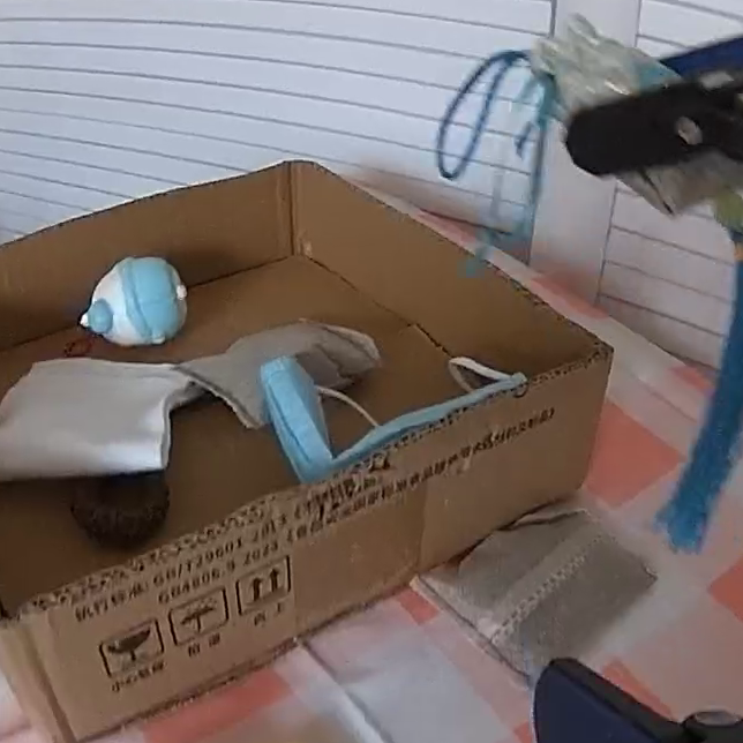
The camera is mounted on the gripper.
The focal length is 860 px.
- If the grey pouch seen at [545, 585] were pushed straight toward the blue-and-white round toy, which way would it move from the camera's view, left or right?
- left
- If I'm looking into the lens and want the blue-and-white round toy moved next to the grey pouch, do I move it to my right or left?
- left
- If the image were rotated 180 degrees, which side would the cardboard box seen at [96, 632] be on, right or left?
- right
